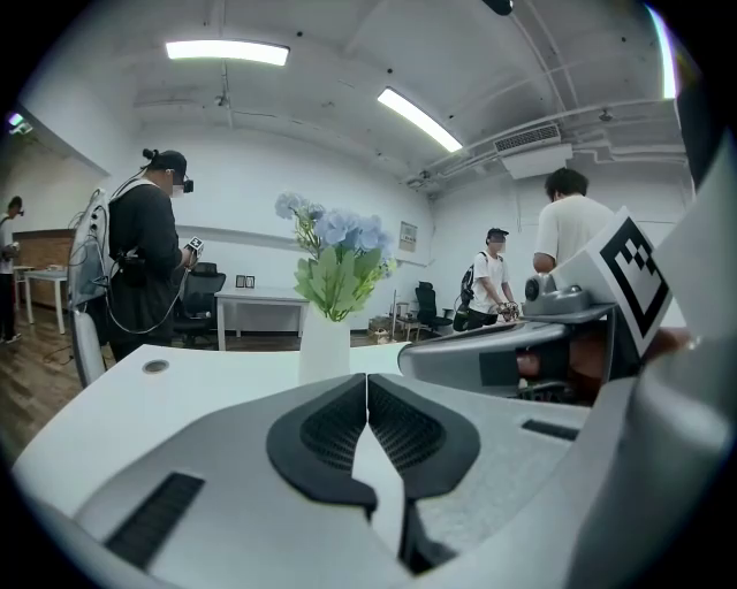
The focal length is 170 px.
[INFO] estimated depth of the point at (513,205): 2.11 meters.
[INFO] the point at (380,203) camera distance: 2.91 meters.
[INFO] distance from camera to the point at (387,335): 2.86 meters.
[INFO] camera range to the point at (462,177): 2.84 meters.
[INFO] estimated depth of the point at (381,342): 2.73 meters.
